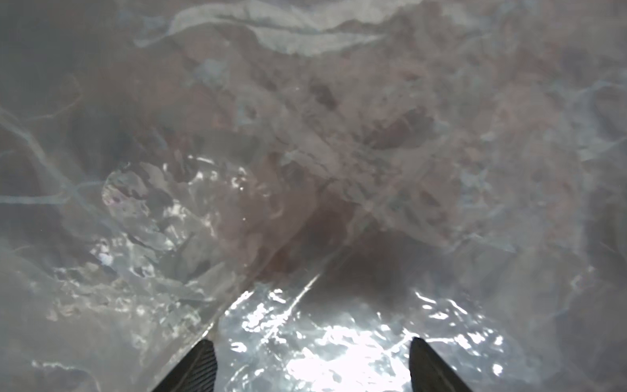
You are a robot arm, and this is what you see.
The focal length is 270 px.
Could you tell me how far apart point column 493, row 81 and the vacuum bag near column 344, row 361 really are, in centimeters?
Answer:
Approximately 11.5 cm.
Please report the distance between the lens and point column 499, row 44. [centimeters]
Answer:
Approximately 9.5 cm.
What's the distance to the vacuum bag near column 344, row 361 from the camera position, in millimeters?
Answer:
Approximately 108 mm.
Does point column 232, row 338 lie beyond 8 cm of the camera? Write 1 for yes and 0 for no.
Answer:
1
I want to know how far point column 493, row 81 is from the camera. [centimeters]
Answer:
Approximately 9.7 cm.
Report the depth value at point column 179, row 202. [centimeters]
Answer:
Approximately 9.9 cm.
